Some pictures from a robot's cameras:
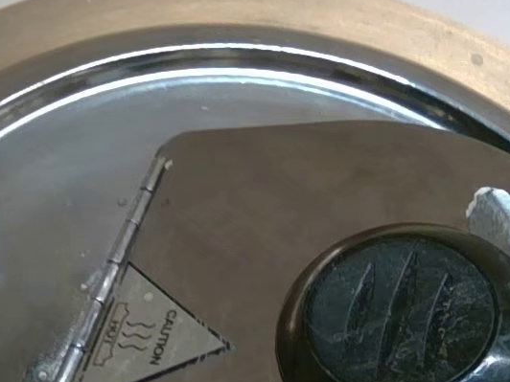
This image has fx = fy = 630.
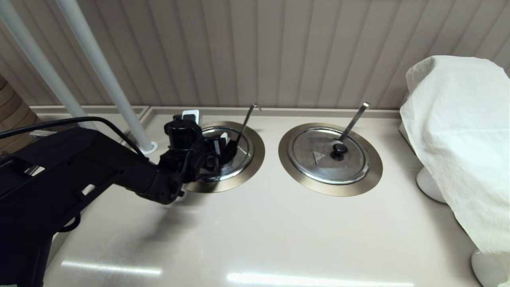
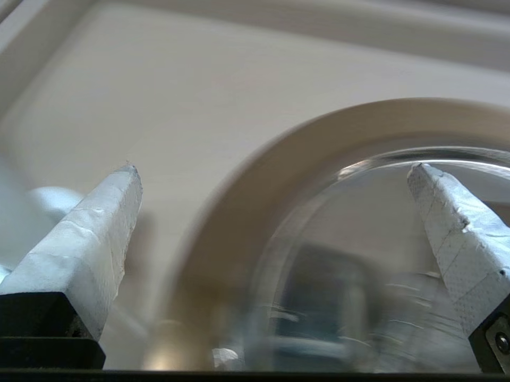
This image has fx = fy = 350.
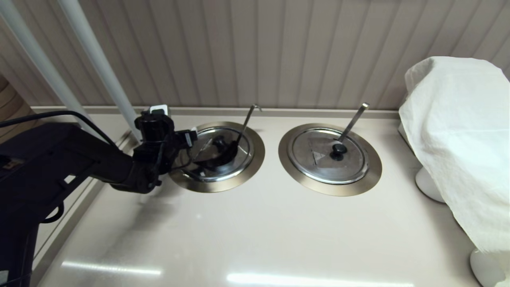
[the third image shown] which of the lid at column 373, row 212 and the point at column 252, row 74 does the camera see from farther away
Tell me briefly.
The point at column 252, row 74.
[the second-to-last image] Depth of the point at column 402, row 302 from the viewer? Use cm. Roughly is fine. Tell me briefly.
Close to 16 cm.
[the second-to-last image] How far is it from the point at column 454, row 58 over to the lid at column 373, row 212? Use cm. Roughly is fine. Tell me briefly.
Roughly 14 cm in a straight line.
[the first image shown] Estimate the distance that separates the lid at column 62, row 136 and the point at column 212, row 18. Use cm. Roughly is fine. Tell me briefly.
Around 7 cm, point to point.
